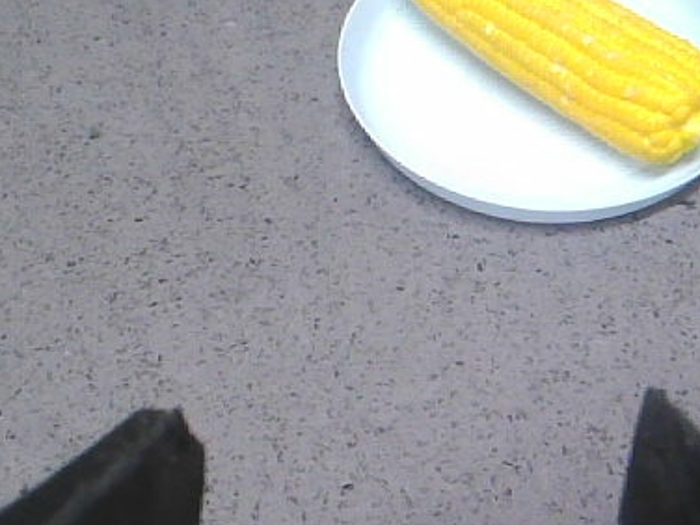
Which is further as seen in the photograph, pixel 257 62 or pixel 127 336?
pixel 257 62

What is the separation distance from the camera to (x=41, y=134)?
415mm

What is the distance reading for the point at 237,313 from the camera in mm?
353

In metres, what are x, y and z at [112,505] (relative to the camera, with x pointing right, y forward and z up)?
(-0.024, 0.093, -0.024)

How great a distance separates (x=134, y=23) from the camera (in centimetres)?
45.7

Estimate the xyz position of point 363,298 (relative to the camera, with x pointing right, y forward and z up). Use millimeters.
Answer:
(5, 353, -14)

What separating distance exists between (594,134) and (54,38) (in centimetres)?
26.1

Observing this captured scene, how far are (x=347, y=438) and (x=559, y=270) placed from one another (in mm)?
107

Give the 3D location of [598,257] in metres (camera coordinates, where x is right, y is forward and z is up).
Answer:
(0.098, 0.356, 0.002)

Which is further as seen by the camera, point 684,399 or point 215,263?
point 215,263

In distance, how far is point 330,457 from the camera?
0.32 metres

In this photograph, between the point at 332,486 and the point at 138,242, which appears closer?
the point at 332,486

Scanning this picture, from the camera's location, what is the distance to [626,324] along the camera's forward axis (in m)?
0.34

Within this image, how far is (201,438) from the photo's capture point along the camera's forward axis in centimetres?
32.4

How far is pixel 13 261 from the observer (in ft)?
1.23

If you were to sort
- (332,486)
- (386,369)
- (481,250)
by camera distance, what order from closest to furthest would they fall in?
1. (332,486)
2. (386,369)
3. (481,250)

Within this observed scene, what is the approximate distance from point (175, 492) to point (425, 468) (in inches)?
8.31

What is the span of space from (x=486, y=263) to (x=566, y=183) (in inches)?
1.99

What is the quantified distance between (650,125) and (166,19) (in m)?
0.24

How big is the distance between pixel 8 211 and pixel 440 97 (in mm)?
189

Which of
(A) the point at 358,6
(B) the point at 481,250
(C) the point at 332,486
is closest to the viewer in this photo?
(C) the point at 332,486

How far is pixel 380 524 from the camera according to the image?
30.1cm

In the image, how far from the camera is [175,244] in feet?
1.23
